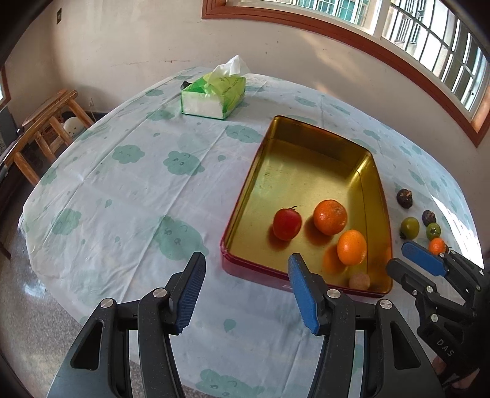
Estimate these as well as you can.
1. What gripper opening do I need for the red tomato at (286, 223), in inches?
About 1.2in
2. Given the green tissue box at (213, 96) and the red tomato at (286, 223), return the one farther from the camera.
The green tissue box
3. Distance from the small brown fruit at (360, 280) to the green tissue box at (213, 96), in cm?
About 35.7cm
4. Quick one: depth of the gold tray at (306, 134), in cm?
About 28.0cm
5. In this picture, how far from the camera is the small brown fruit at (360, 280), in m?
About 0.166m
